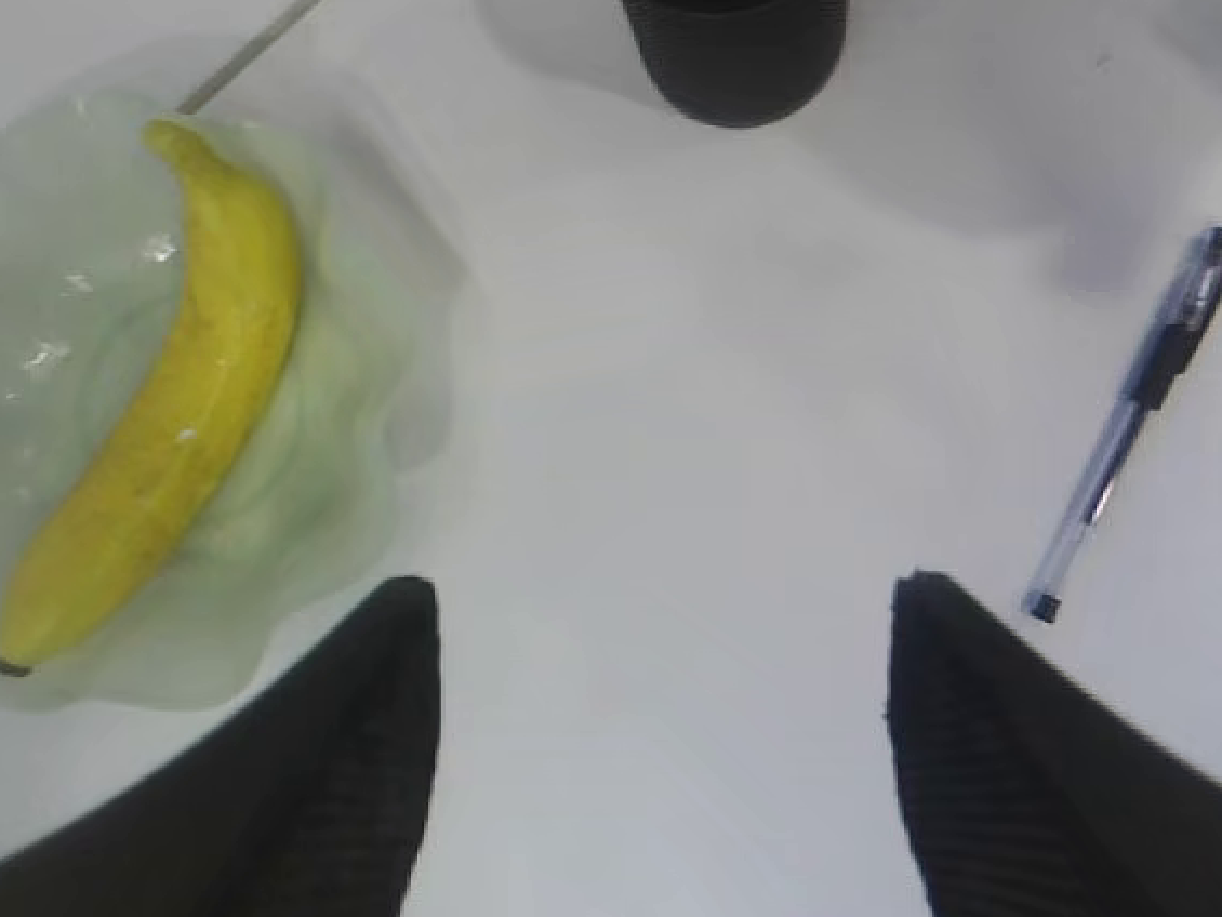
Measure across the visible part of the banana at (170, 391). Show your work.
Real size ≈ 16.7 cm
Opposite edges: (102, 623), (237, 169)
Apparent size = sqrt((237 - 102)^2 + (623 - 169)^2) = 474 px
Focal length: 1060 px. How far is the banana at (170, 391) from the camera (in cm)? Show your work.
Depth = focal length * real size / apparent size = 1060 * 16.7 / 474 = 37.3 cm
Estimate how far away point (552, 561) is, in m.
0.397
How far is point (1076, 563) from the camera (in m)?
0.371
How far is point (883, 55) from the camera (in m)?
0.401
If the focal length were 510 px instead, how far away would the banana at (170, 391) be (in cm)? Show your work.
Depth = focal length * real size / apparent size = 510 * 16.7 / 474 = 18.0 cm
